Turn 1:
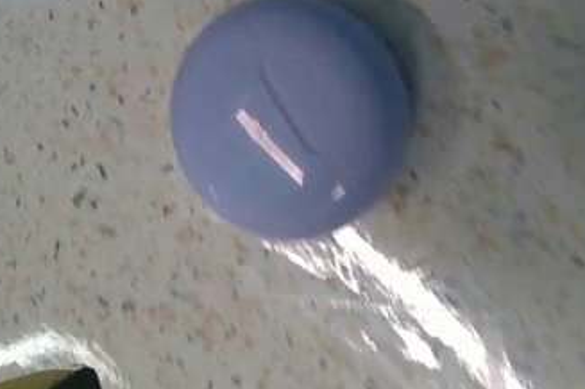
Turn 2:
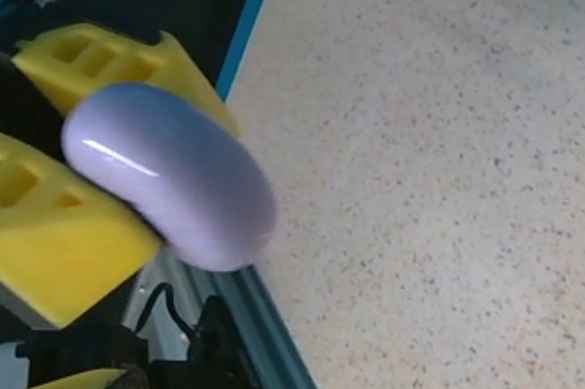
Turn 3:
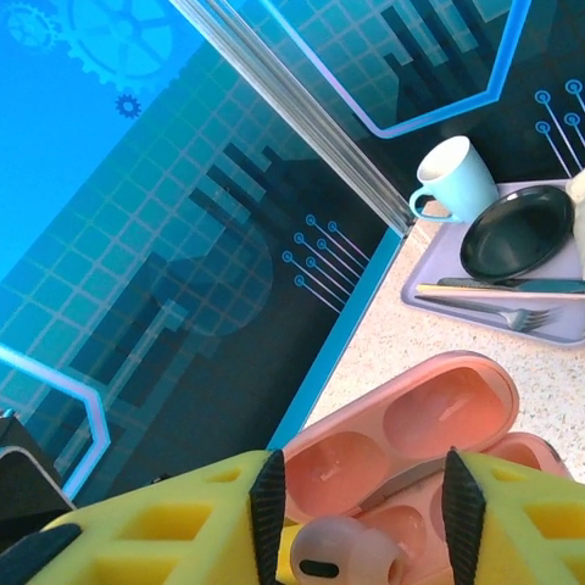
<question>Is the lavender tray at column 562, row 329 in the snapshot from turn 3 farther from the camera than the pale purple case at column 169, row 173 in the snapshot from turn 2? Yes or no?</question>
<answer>yes</answer>
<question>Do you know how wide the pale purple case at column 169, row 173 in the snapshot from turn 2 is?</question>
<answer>around 2.3 cm</answer>
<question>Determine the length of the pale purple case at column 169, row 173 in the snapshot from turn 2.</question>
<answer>around 4.6 cm</answer>
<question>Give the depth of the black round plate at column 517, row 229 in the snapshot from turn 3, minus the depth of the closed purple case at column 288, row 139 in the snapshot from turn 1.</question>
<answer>47.6 cm</answer>
